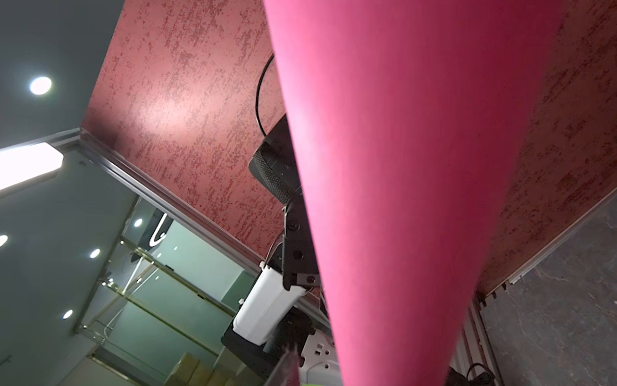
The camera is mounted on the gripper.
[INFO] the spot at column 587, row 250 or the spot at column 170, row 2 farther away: spot at column 170, row 2
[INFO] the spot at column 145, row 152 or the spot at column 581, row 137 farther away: spot at column 145, row 152
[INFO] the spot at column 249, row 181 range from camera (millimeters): 755
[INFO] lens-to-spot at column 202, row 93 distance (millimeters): 700
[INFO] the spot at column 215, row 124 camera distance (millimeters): 720
